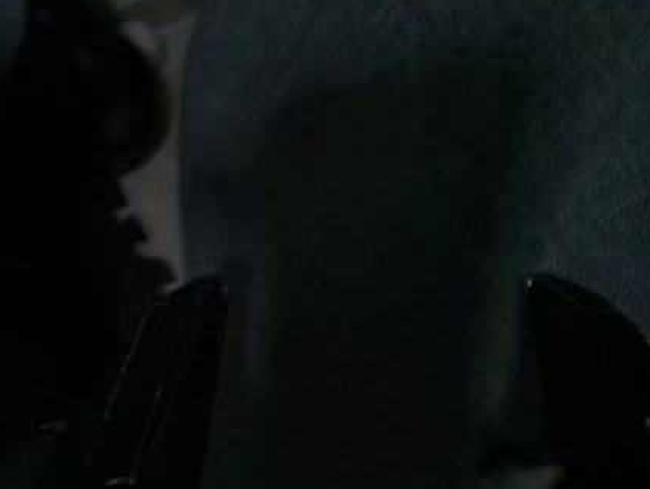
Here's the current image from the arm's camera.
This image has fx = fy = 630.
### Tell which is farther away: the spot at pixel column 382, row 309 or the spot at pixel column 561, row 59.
Probably the spot at pixel column 382, row 309.

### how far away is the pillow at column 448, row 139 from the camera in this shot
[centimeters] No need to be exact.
It's about 10 cm away.

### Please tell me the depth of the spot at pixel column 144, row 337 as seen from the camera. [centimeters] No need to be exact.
Looks like 9 cm.

